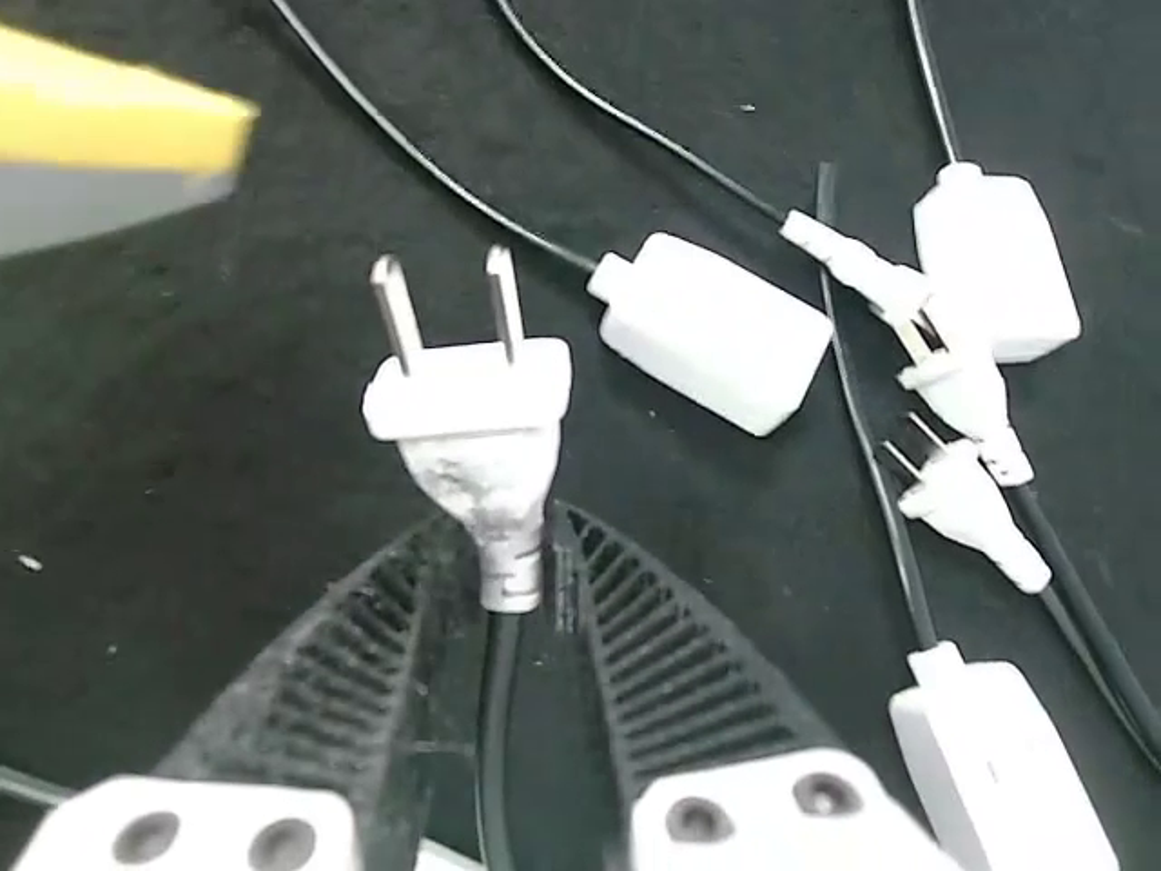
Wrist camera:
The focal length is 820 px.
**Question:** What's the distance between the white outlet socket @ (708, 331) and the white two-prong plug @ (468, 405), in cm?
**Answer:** Approximately 10.1 cm.

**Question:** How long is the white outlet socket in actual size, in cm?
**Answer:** Approximately 5.7 cm.

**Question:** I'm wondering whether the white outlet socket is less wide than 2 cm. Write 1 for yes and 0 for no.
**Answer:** 0

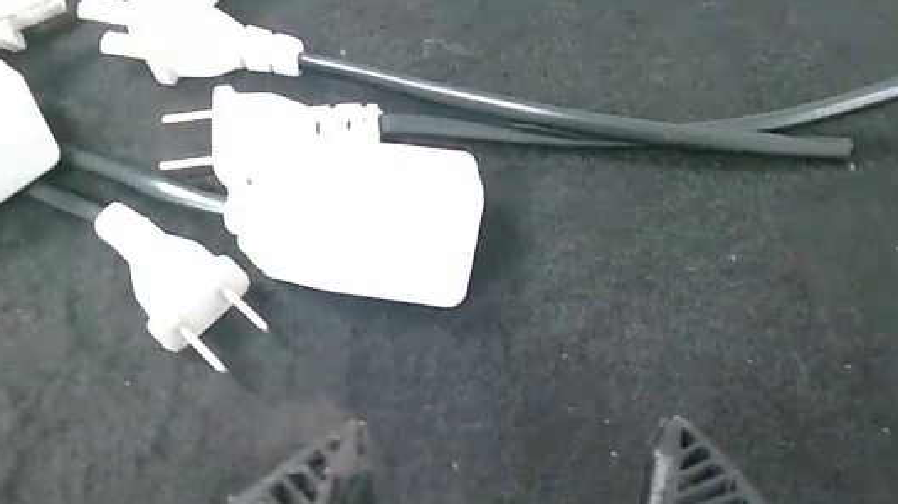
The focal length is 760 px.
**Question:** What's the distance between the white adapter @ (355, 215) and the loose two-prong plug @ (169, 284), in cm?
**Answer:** Approximately 4.6 cm.

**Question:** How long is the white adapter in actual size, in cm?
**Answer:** Approximately 5.8 cm.

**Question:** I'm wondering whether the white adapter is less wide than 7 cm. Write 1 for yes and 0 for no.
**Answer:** 1

